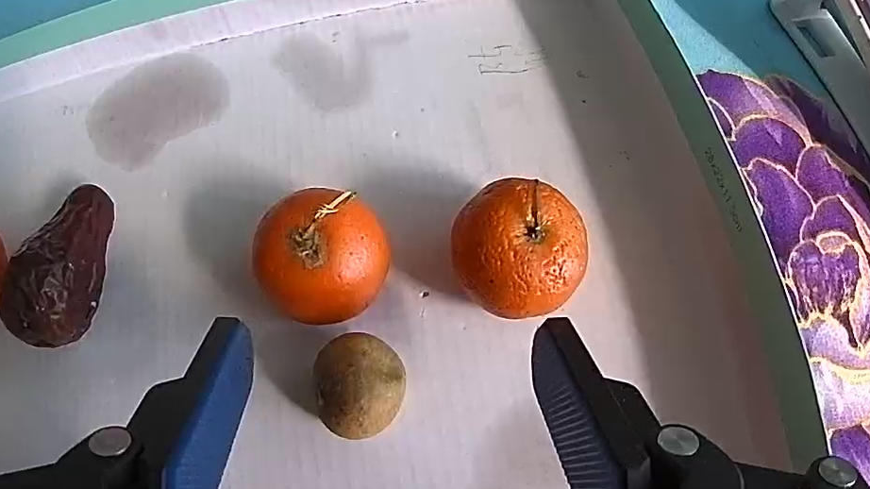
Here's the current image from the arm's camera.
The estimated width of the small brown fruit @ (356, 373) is 2.2 centimetres.
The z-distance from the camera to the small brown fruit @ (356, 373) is 13.1 centimetres.
